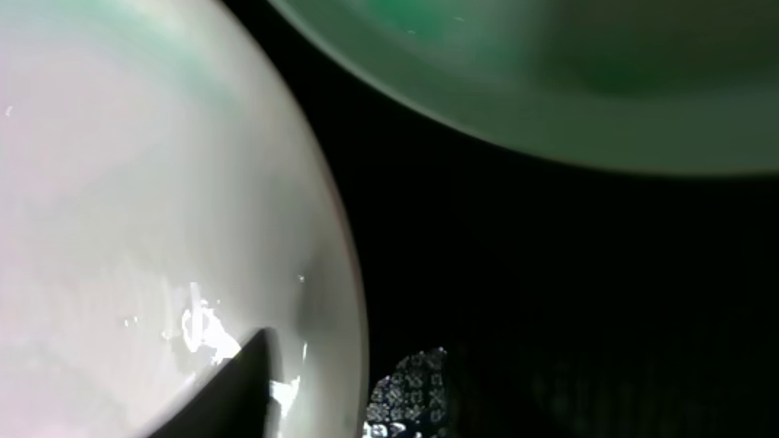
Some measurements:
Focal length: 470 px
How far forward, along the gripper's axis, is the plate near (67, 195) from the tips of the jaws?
~2.9 cm
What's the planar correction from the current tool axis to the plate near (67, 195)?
left by 6.8 cm, then up by 2.4 cm
